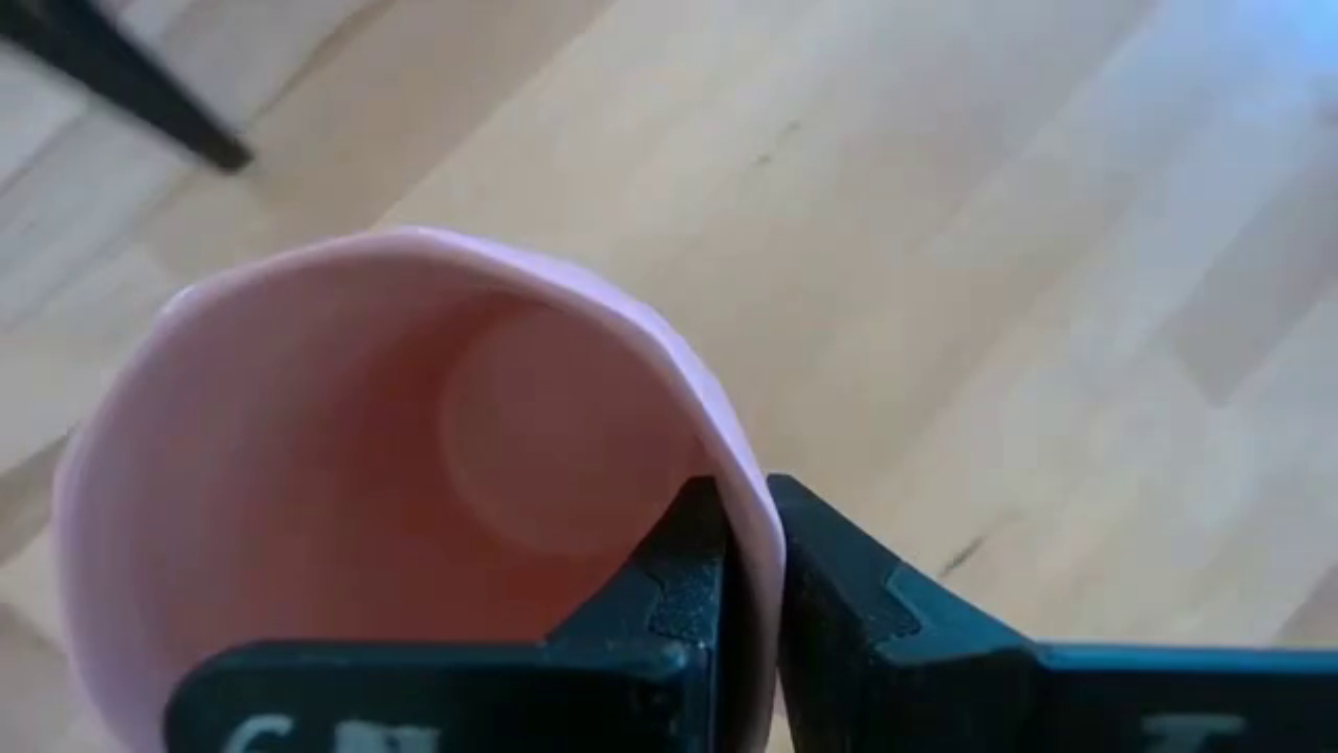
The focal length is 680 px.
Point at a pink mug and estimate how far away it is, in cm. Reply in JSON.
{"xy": [391, 442], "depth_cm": 13.5}
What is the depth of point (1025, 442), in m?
0.269
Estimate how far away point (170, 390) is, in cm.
8.4
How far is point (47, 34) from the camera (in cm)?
13.0
